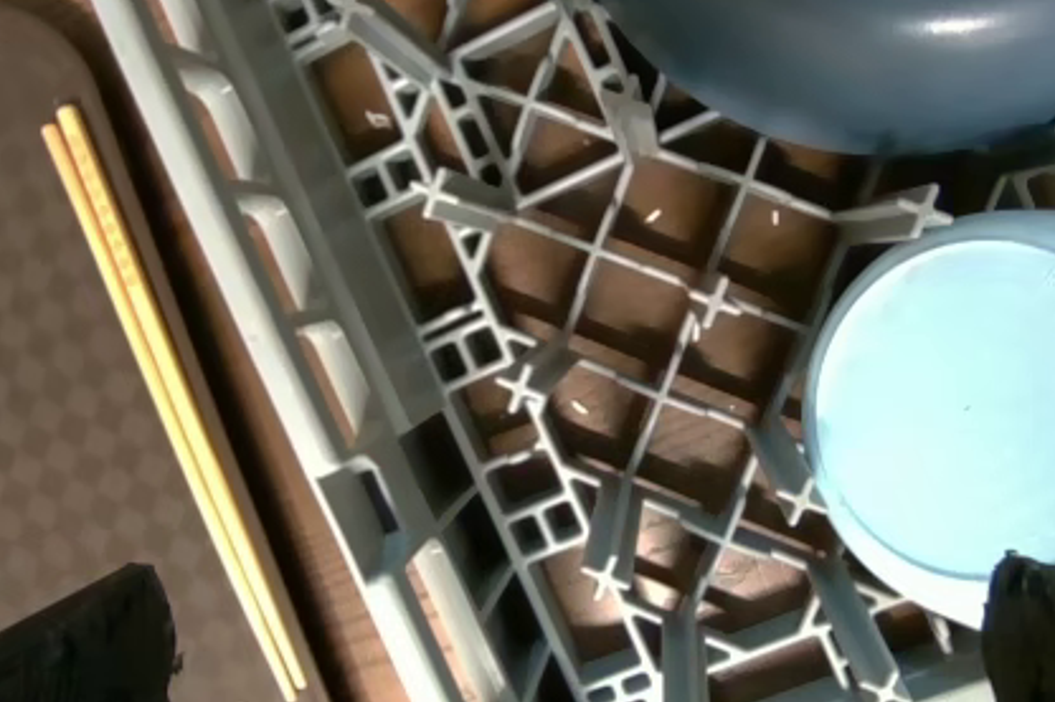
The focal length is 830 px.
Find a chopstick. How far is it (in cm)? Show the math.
Location: (69, 145)
Edges: (56, 112), (296, 696)
Size in the image = √((296 − 56)² + (696 − 112)²) = 631 px
True size ≈ 24.3 cm
Distance from the camera = focal length × true size / size in the image = 830 × 24.3 / 631 = 32.0 cm
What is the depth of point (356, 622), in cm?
32.0
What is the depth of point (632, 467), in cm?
29.3
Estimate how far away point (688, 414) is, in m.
0.295
